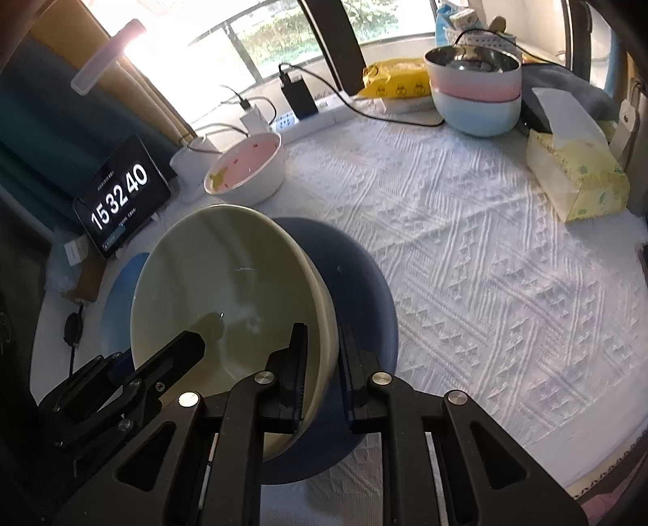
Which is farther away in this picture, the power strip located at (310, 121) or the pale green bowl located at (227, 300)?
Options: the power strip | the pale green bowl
the power strip
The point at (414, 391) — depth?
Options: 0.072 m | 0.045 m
0.072 m
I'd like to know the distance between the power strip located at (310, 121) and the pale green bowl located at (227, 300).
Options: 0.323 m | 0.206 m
0.323 m
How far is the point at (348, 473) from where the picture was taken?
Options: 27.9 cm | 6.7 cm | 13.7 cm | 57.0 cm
13.7 cm
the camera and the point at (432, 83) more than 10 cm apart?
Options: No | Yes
Yes
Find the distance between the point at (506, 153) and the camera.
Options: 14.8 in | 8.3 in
8.3 in
